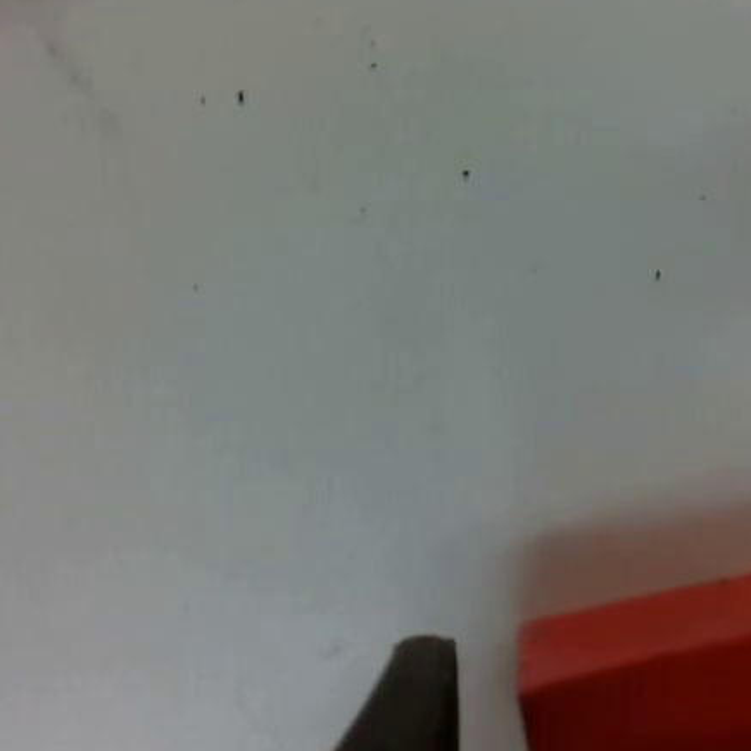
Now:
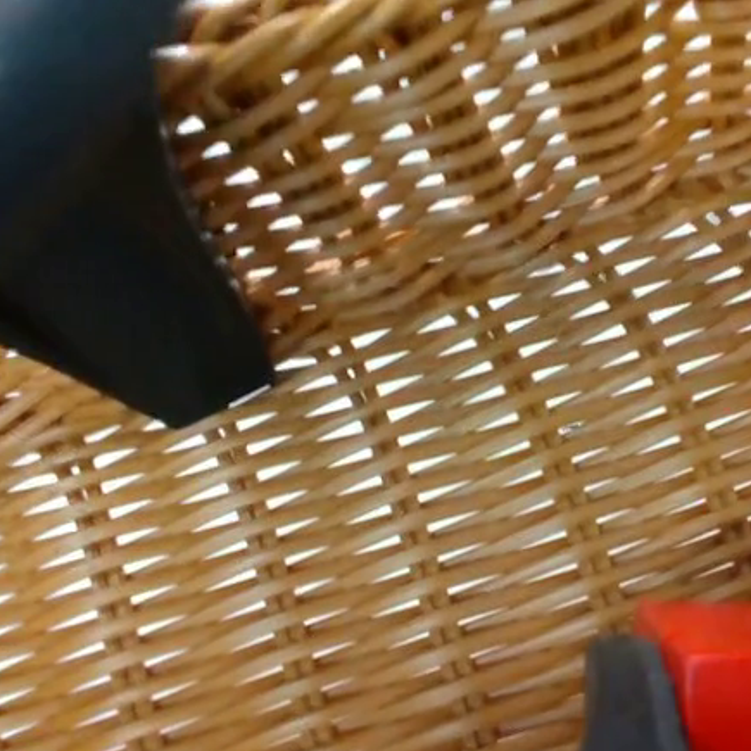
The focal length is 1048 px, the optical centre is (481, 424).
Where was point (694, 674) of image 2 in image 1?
moved
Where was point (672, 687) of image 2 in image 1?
on the gripper
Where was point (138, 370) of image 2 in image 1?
out of view
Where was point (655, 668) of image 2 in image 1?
on the gripper
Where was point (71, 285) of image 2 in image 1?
out of view
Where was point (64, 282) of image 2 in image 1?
out of view
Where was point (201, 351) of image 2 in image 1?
out of view
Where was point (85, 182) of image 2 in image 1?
out of view
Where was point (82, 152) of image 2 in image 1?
out of view
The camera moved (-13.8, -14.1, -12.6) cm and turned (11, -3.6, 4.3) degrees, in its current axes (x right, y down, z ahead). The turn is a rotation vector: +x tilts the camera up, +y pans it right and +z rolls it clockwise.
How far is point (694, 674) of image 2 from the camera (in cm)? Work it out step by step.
In image 1: it moved, so can't triangulate
Depth ≈ 10.4 cm
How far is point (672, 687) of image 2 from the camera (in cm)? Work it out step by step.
In image 1: it moves with the camera, so can't triangulate
Depth ≈ 10.2 cm
